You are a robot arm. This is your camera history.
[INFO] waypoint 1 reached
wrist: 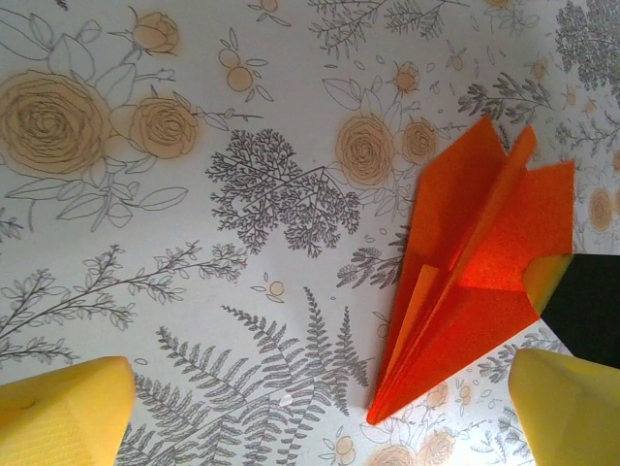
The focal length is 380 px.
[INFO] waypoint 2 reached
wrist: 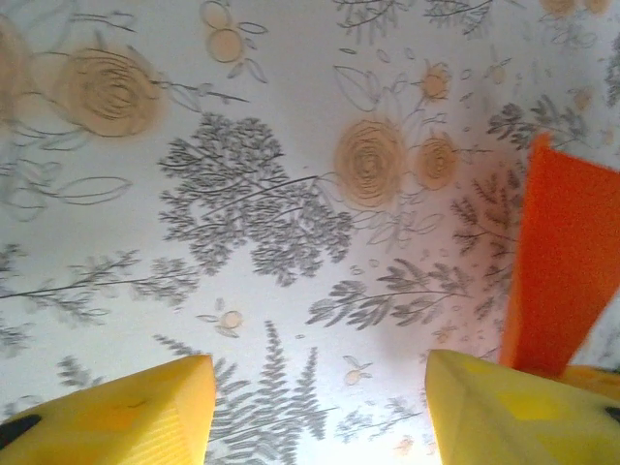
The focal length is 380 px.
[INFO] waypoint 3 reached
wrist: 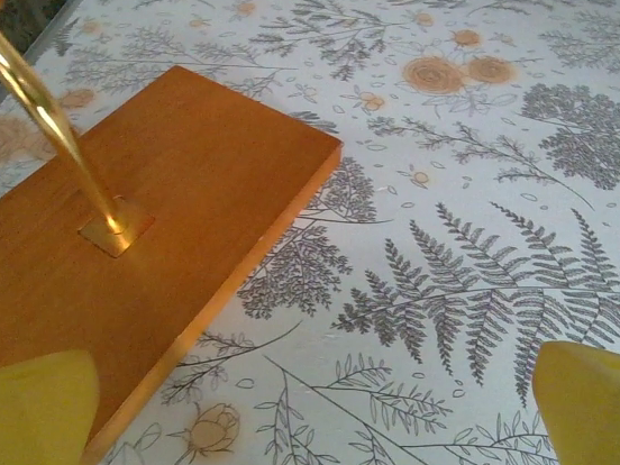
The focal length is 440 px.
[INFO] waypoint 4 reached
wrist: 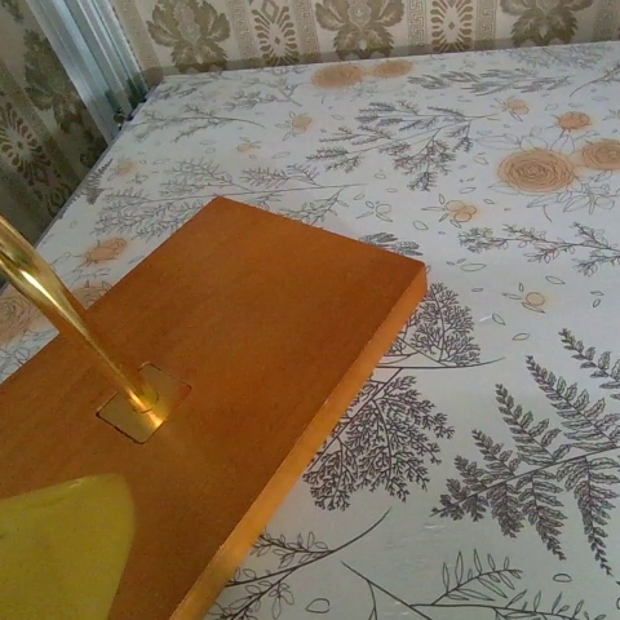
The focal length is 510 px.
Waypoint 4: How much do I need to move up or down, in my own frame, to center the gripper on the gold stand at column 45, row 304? Around 0.013 metres up, I think.
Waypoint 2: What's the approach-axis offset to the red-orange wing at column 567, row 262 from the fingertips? 0.073 metres forward.
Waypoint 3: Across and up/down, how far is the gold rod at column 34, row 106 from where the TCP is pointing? Approximately 0.092 metres to the left and 0.039 metres up.
